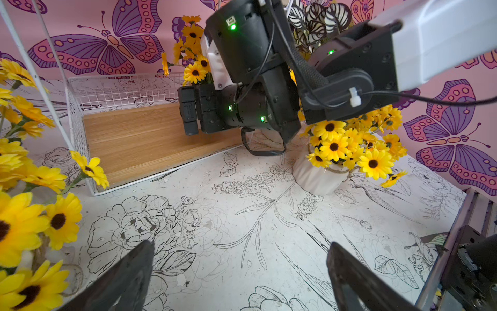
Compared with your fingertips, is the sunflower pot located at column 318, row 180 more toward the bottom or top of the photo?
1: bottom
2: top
2
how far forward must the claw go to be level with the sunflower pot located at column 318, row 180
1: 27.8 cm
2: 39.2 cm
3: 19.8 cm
3
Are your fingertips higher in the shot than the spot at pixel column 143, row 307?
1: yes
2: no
1
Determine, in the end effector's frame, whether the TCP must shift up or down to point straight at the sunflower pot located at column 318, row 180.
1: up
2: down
2
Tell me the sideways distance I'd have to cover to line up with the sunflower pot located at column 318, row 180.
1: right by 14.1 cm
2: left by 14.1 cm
1
